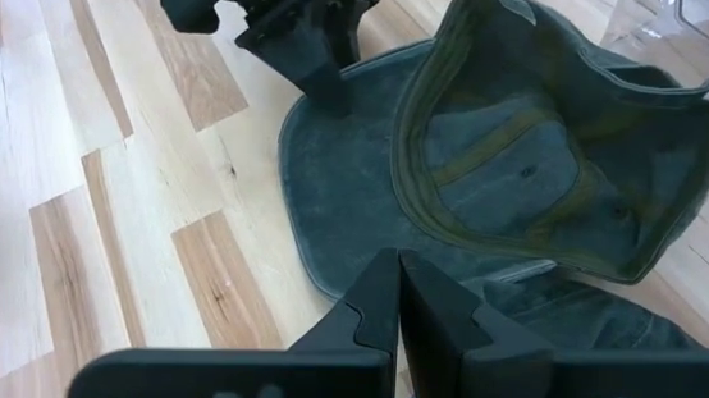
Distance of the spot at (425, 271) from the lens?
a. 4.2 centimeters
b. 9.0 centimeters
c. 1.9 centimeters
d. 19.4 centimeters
b. 9.0 centimeters
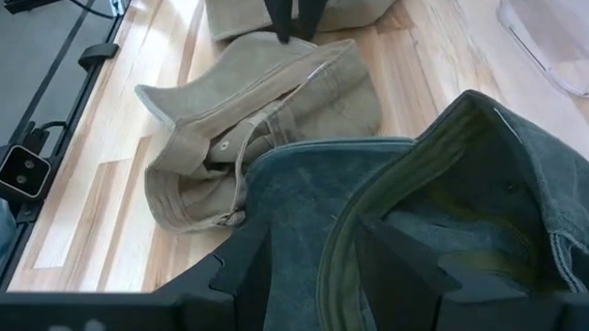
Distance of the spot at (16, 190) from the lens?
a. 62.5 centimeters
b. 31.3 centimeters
b. 31.3 centimeters
